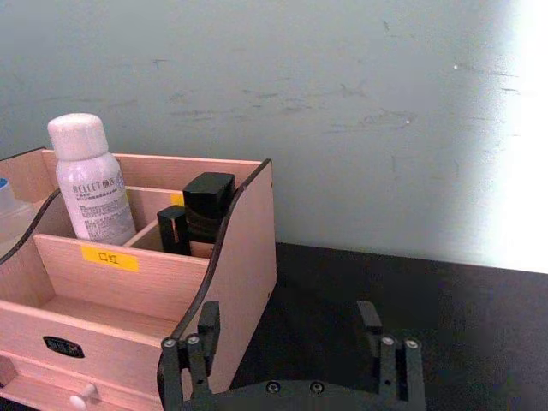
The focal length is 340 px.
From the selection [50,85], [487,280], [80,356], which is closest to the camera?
[80,356]

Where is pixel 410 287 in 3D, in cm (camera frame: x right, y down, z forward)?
(14.2, 8.4, 34.4)

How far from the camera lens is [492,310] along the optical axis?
312 mm

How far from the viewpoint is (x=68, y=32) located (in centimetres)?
40.6

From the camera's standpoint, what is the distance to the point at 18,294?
0.258 meters

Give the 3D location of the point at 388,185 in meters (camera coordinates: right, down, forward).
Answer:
(0.131, -0.023, 0.380)

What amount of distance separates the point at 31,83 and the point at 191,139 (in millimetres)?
243

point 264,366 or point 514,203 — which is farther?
point 514,203

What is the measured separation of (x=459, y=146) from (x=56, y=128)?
358 mm

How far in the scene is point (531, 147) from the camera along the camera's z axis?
12.81 inches

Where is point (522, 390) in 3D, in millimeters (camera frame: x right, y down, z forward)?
(183, 136, 245)

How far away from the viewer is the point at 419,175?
36.6 centimetres

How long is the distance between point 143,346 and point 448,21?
0.353 metres

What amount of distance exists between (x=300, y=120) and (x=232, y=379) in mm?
265

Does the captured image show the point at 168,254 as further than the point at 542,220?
No

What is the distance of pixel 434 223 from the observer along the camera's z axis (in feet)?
1.261

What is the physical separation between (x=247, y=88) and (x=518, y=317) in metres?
0.350

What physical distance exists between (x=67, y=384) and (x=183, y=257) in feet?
0.438

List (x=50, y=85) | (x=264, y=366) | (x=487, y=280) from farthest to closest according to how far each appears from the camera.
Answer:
(x=50, y=85), (x=487, y=280), (x=264, y=366)

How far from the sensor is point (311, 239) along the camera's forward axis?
439mm

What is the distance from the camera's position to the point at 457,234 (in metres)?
0.382

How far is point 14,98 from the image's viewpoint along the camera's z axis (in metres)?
0.475

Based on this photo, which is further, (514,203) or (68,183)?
(514,203)
